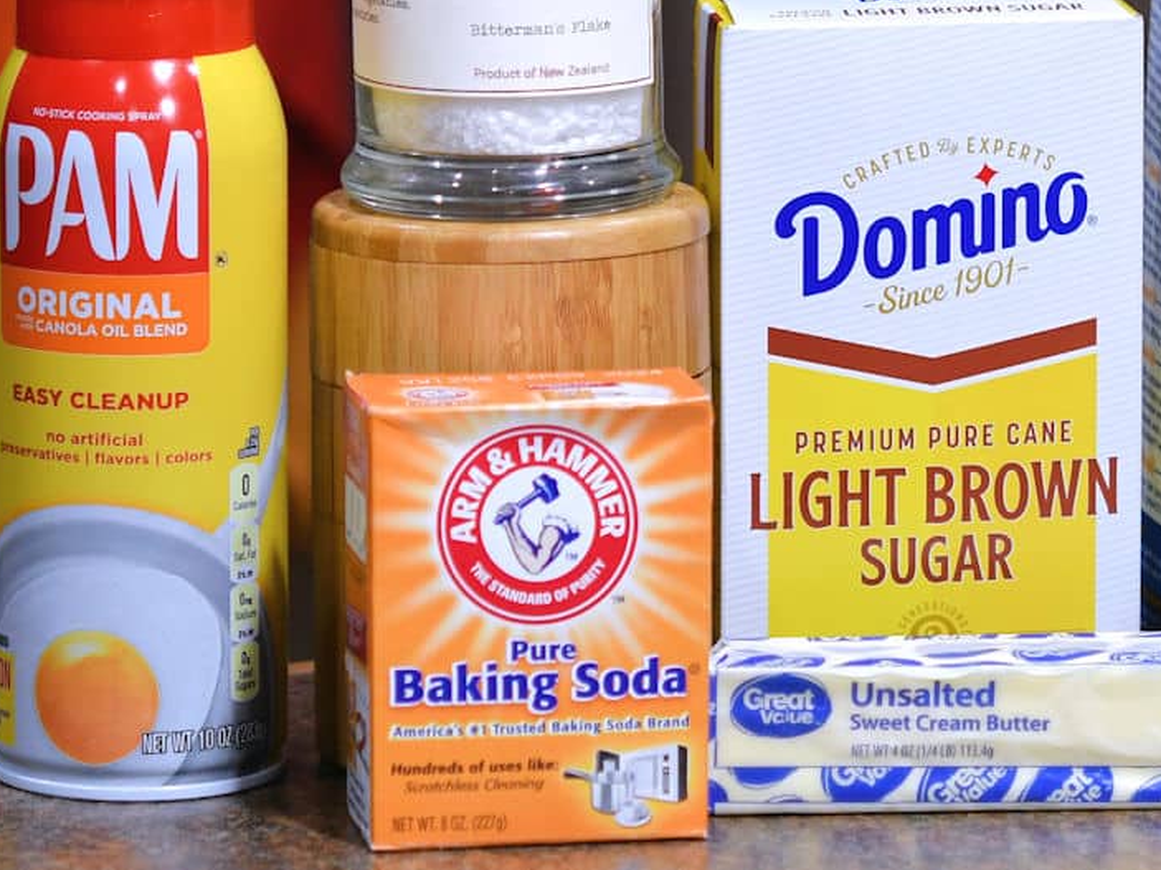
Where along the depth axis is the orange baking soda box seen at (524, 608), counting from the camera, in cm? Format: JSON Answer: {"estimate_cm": 92.0}
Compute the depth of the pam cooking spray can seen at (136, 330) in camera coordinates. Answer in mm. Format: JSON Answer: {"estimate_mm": 936}
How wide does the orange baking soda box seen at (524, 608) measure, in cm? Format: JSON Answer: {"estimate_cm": 7.9}
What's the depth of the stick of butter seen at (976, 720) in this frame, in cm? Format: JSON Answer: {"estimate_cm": 94.6}
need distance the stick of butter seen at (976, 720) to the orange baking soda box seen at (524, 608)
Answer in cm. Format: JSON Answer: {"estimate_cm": 10.7}
